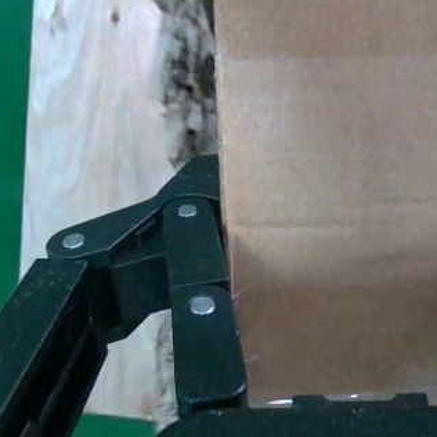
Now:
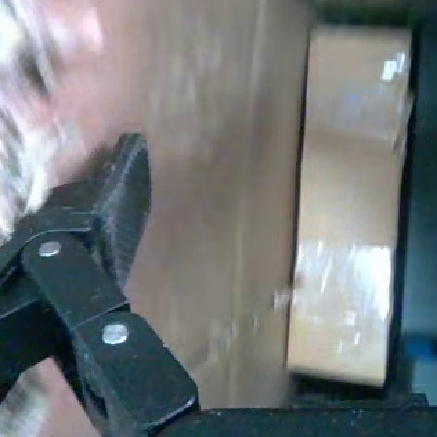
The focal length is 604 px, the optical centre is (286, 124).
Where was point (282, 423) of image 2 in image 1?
on the gripper
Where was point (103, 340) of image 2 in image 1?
on the gripper
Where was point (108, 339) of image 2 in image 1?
on the gripper
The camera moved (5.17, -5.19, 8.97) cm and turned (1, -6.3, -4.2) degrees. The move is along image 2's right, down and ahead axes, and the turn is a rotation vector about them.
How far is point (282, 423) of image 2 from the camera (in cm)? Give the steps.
Same point in image 1: it moves with the camera, so can't triangulate
Depth ≈ 7.1 cm
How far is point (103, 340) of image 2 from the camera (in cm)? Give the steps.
Same point in image 1: it moves with the camera, so can't triangulate
Depth ≈ 8.8 cm
